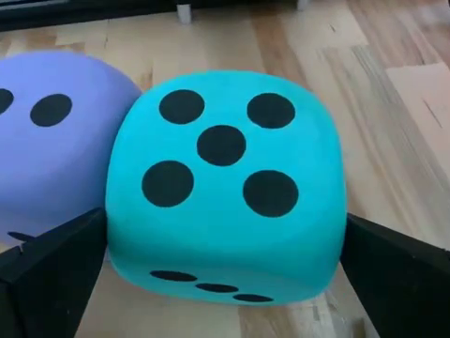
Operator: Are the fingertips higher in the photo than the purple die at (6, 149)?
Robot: No.
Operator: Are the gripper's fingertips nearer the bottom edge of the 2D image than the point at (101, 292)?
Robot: No.
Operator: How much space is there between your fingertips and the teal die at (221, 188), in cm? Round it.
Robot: Roughly 2 centimetres.
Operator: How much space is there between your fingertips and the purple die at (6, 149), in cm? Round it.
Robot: Roughly 8 centimetres.
